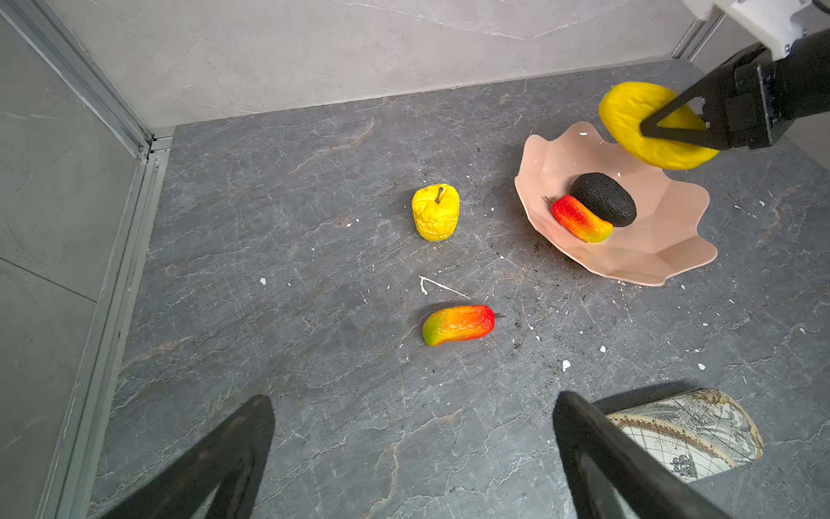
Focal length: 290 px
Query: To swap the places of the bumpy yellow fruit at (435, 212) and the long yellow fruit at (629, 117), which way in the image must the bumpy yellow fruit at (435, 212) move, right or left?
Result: Right
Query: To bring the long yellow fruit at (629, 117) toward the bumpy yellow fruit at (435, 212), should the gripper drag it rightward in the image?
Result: No
